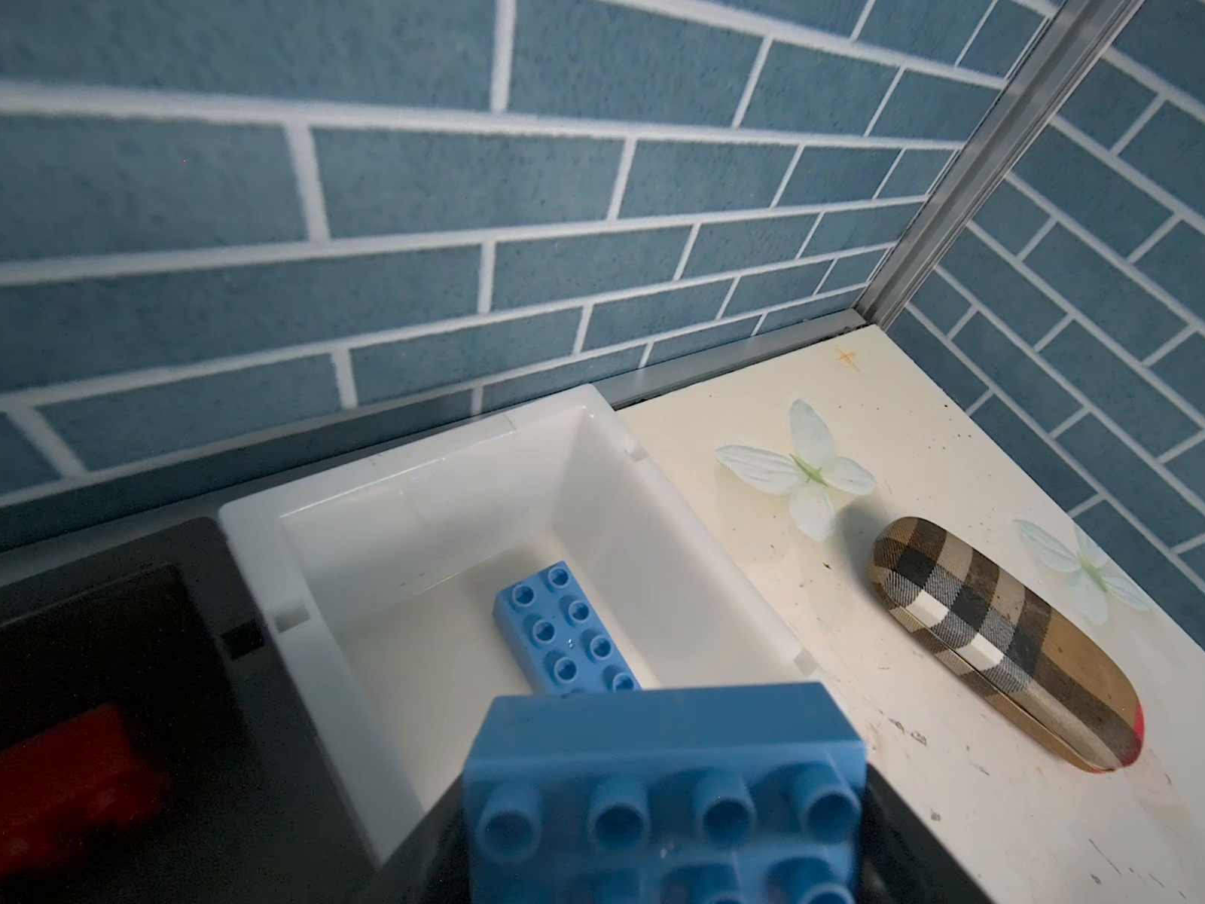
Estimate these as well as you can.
**Question:** Verify: width of the plaid case near (1011, 642) > 5.9 inches? Answer yes or no.
**Answer:** No

**Question:** Which one is less deep in the scene, the blue brick near (664, 784) or the white bin near (446, 500)? Tell me briefly.
**Answer:** It looks like the blue brick is nearer.

**Question:** If I drew a straight line from the blue brick near (664, 784) to the white bin near (446, 500), how long would it be? Tell me briefly.
**Answer:** My estimate is 5.3 inches.

